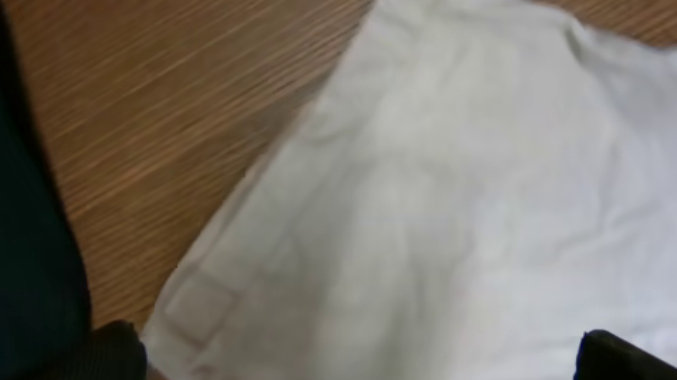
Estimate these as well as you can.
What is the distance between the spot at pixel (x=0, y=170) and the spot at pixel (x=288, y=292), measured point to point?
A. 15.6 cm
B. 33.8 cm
A
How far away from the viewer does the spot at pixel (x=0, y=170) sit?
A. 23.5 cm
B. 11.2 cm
A
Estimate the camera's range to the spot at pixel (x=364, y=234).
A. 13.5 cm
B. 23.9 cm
B
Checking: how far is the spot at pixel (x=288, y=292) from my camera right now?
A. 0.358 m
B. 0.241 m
B
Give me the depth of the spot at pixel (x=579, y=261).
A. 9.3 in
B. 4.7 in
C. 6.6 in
A
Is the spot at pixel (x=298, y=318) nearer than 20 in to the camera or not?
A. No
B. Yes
B
